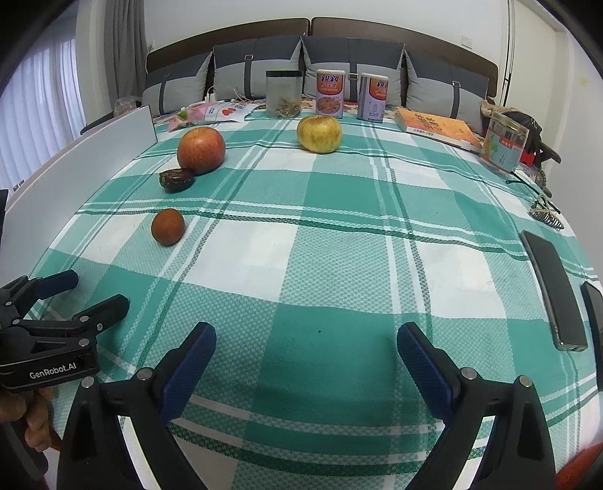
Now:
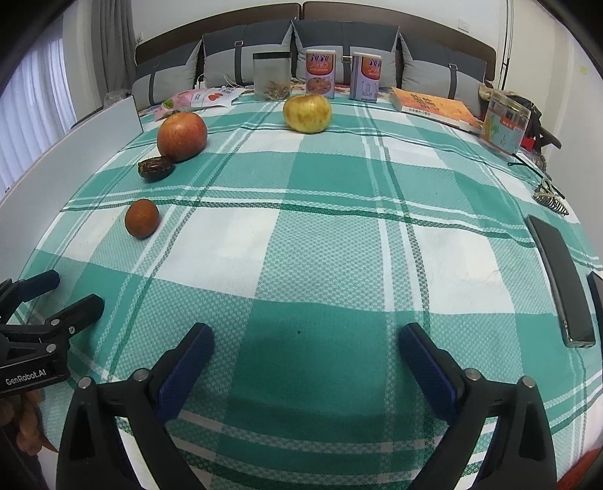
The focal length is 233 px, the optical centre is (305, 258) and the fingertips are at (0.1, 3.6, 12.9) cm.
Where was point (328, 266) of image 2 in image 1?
[342, 276]
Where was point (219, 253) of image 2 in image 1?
[244, 262]
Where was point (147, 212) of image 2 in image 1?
[174, 221]
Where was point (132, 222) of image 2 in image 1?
[160, 229]
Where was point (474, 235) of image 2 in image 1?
[470, 249]
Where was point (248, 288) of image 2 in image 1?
[272, 293]
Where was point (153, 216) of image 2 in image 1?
[180, 225]
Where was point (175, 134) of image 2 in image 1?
[196, 149]
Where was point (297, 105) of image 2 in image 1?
[311, 126]
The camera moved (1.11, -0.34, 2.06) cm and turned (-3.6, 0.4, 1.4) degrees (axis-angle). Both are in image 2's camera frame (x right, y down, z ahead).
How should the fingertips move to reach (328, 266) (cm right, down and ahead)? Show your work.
Same point in image 1: (342, 276)
Lens distortion: too large to triangulate
Depth ≈ 14.1 cm
Right of the camera = (x - centre x) × depth / focal length = (328 - 305) × 14.1 / 233 = 1.4 cm
Down from the camera = (y - centre y) × depth / focal length = (266 - 258) × 14.1 / 233 = 0.5 cm
Offset = (right, down, depth) - fingertips = (1.4, 0.5, 14.1) - (0.1, 3.6, 12.9) = (1.3, -3.1, 1.2) cm
Between the fingers? no
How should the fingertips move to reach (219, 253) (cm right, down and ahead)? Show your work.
Same point in image 1: (244, 262)
Lens distortion: too large to triangulate
Depth ≈ 14.7 cm
Right of the camera ≈ -5.7 cm
Down from the camera ≈ -0.4 cm
Offset = (right, down, depth) - fingertips = (-5.7, -0.4, 14.7) - (0.1, 3.6, 12.9) = (-5.8, -4.0, 1.8) cm
Between the fingers? no
